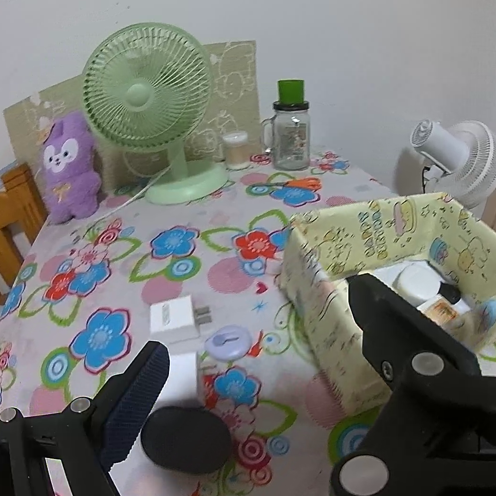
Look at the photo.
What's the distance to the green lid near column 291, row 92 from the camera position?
488 millimeters.
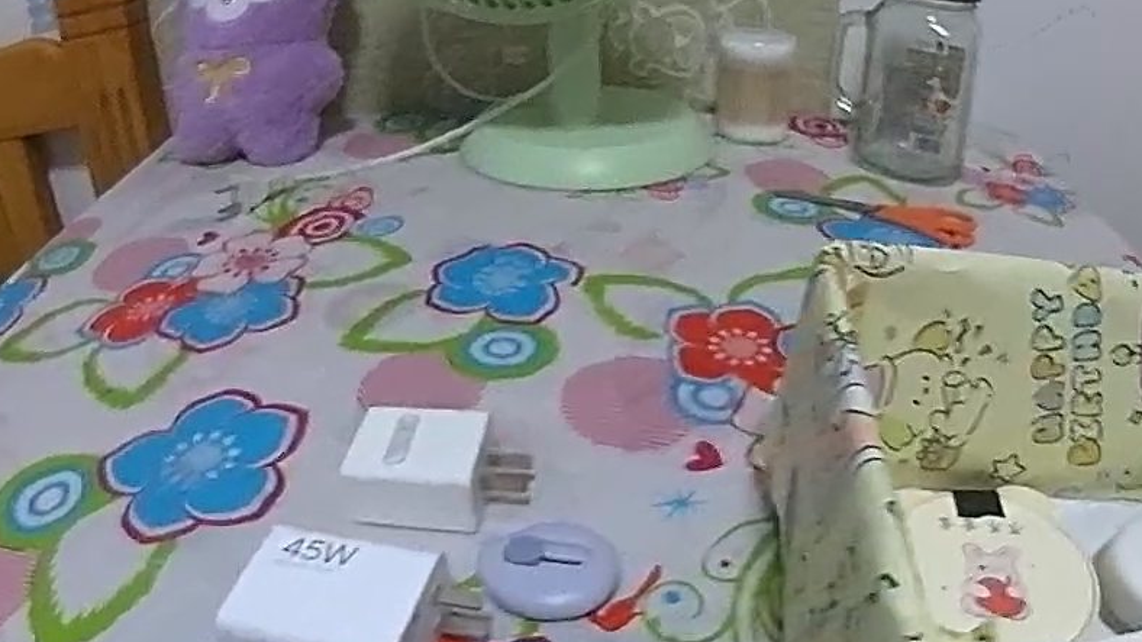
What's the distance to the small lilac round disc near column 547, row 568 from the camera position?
275 millimeters.
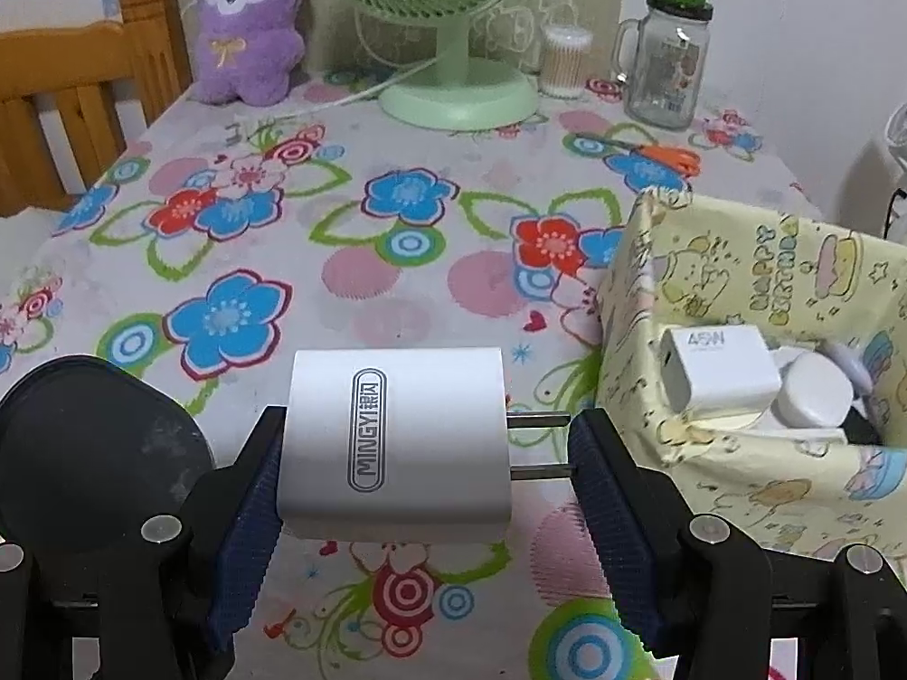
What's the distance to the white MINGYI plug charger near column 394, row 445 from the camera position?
104 millimeters.
